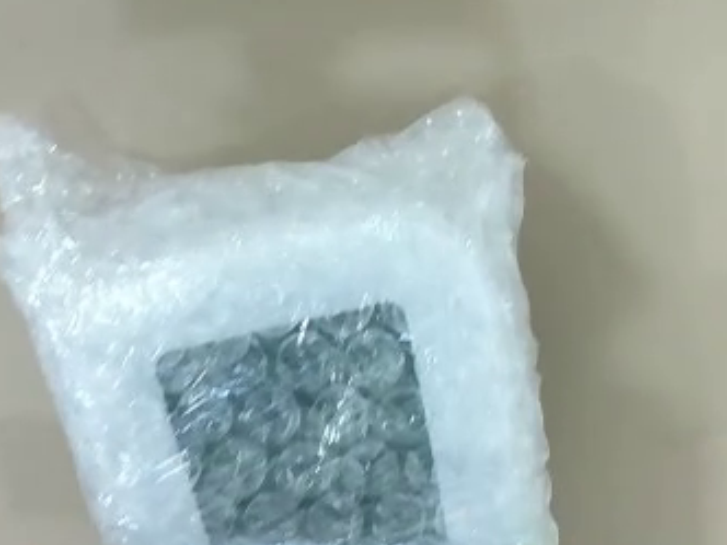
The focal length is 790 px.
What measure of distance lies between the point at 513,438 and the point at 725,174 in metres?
0.089

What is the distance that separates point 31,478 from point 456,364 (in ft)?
0.422

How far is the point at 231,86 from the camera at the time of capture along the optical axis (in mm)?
168

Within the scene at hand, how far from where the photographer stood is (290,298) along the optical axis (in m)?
0.120

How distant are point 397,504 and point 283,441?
0.022 meters

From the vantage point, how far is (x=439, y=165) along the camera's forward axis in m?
0.131

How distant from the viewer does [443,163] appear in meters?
0.131

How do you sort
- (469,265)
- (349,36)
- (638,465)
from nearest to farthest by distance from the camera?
(469,265), (349,36), (638,465)

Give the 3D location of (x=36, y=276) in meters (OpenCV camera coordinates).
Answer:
(-0.054, 0.000, 0.124)

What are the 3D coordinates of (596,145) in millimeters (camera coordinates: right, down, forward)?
(52, -28, 170)

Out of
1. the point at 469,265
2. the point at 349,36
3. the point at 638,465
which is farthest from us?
the point at 638,465

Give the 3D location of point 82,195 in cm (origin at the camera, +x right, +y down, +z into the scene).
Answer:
(-4.8, -1.4, 13.0)

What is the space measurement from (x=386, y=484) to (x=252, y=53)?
9.5 centimetres

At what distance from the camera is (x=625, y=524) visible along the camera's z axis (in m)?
0.190

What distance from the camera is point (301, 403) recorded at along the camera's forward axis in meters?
0.124

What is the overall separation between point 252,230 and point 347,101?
57mm

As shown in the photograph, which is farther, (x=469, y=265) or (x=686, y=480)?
(x=686, y=480)

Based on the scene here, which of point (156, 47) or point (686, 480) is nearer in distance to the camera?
point (156, 47)

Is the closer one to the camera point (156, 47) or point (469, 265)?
point (469, 265)

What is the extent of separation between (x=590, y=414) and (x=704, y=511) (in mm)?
45

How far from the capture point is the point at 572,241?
17.5cm

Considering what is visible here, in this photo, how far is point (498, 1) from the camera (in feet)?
0.536

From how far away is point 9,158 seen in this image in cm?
13.4
